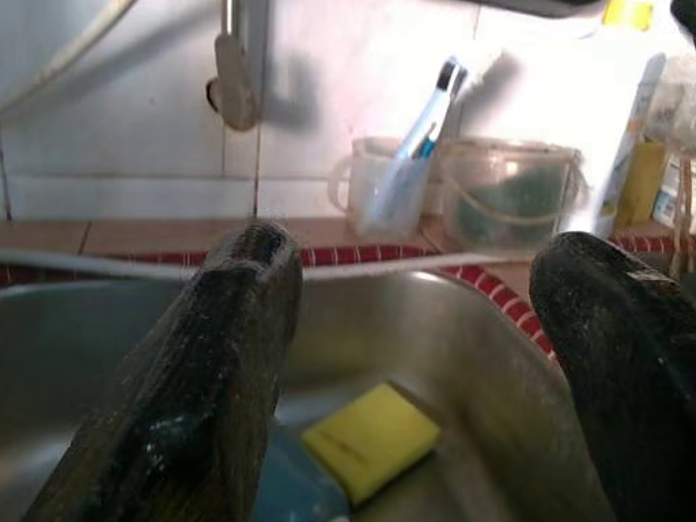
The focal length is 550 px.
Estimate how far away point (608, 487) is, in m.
0.080
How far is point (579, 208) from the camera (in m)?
0.504
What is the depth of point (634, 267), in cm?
8.6
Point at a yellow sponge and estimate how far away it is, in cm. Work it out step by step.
Pixel: (379, 432)
Edges: (348, 405), (399, 473)
Apparent size = √((399 − 348)² + (473 − 405)²) = 85 px
True size ≈ 6.9 cm
Distance = focal length × true size ÷ apparent size = 550 × 6.9 ÷ 85 = 44.6 cm
